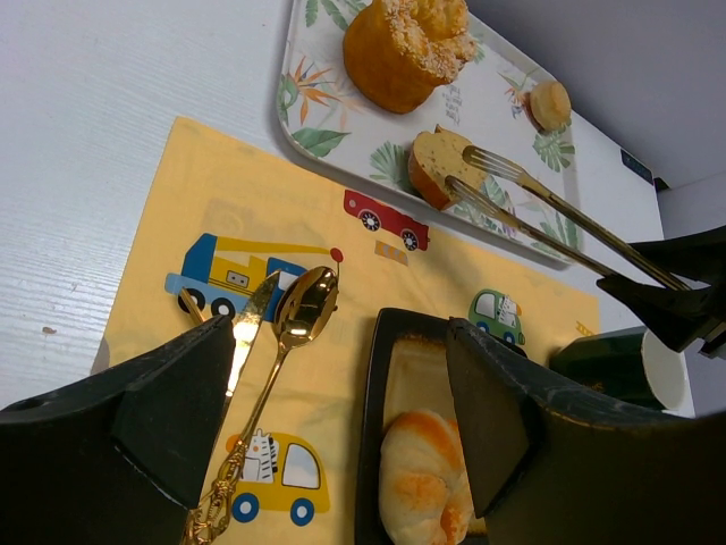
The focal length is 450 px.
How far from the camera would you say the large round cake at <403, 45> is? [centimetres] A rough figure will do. Around 39 centimetres.
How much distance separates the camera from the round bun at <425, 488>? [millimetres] Roughly 311 millimetres from the viewpoint.
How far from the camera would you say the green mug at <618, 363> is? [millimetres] Estimated at 437 millimetres.
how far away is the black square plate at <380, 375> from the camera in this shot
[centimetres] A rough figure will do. Depth: 36 centimetres.
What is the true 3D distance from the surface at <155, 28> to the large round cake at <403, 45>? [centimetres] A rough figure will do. I'd say 20 centimetres.
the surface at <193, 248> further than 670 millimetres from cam Nope.
